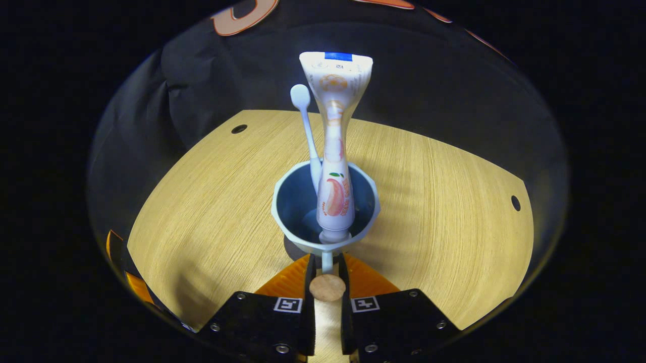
Need the closer of the point at (x=206, y=242) and the point at (x=432, y=161) to the camera. -> the point at (x=206, y=242)
What distance is there between the point at (x=432, y=161) and the point at (x=437, y=158)? Round it. Spell it out. -> one inch
Measure the straight-line distance from the point at (x=429, y=232) to the point at (x=206, y=242). Round it. Spell it out. -> fifteen inches
